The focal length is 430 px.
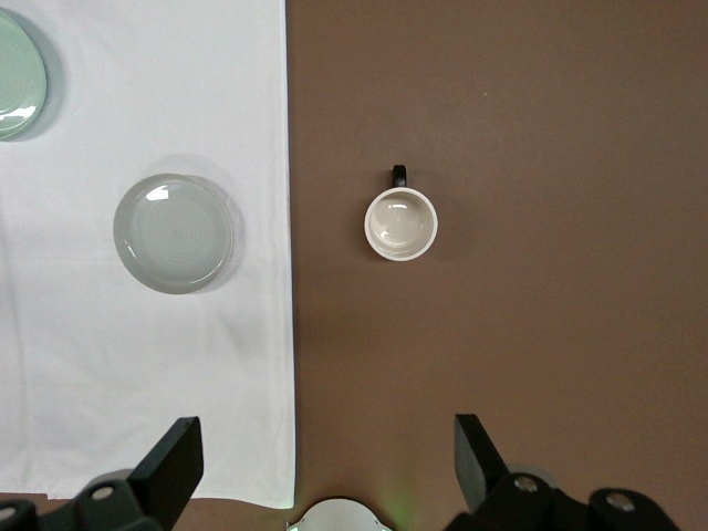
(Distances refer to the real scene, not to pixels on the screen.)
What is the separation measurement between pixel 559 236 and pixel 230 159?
0.502 m

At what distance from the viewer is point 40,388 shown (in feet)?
2.349

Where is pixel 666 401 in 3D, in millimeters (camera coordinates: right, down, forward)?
(485, 210, 664)

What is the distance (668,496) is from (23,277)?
1.103 metres

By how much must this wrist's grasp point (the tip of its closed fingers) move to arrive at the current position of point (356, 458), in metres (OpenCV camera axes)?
(0.011, 0.258, 0.544)

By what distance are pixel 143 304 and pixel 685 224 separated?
834 mm

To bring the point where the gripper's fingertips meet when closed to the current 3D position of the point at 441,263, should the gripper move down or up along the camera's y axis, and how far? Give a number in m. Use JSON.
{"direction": "up", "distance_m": 0.065}

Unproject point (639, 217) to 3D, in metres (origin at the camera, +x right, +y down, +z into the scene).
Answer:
(0.414, -0.073, 0.621)

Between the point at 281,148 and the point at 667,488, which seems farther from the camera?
the point at 667,488

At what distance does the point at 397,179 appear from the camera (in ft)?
2.003

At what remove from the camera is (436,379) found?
679mm

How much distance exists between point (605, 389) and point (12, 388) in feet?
3.199

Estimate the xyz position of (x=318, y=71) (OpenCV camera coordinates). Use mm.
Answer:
(-56, -282, 613)

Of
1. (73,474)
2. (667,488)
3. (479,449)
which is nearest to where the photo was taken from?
(479,449)

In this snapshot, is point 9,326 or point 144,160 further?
point 9,326

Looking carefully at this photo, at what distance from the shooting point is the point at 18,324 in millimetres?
700

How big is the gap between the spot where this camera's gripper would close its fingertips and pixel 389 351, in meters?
0.521

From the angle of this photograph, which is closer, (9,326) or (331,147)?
(331,147)

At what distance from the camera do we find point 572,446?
0.684 meters

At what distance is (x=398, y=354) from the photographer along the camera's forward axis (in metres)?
0.676

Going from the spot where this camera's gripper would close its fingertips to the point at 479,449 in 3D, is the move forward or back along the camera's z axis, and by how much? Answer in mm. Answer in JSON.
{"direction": "back", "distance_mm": 41}

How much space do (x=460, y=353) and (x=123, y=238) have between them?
0.550 m

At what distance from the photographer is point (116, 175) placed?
2.138 ft

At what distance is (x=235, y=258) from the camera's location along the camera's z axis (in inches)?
26.10

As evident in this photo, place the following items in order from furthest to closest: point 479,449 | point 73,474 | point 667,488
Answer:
point 73,474 > point 667,488 > point 479,449

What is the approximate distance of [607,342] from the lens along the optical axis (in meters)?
0.654

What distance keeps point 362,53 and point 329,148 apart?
5.53 inches
